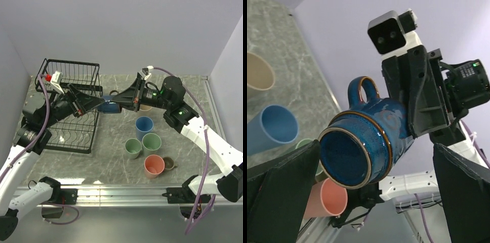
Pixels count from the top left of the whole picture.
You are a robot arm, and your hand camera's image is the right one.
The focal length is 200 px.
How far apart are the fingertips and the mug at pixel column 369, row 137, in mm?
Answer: I'd put it at 22 millimeters.
